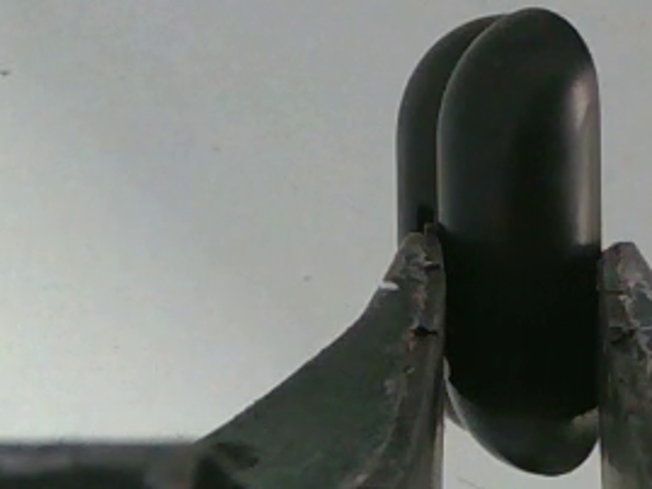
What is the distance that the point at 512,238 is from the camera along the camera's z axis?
0.444ft

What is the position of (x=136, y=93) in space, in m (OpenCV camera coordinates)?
(-0.058, -0.049, 0.346)

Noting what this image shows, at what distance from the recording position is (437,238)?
14.3 cm

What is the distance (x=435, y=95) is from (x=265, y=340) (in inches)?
9.13

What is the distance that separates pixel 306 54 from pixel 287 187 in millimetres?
46

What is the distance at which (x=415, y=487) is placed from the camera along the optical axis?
100 mm

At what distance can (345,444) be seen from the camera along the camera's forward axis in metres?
0.084

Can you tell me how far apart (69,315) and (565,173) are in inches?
9.42

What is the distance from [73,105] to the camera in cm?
34.0

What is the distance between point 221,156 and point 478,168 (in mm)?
229

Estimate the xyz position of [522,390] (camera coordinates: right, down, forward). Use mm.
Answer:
(26, 20, 140)

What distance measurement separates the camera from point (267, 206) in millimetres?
364

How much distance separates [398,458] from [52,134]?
270 mm

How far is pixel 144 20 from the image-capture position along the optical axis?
0.344 m

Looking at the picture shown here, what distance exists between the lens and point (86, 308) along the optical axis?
348mm

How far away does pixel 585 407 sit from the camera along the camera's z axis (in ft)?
0.458

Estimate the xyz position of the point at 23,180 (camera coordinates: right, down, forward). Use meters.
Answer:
(-0.088, -0.020, 0.338)

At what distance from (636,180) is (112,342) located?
21.1cm
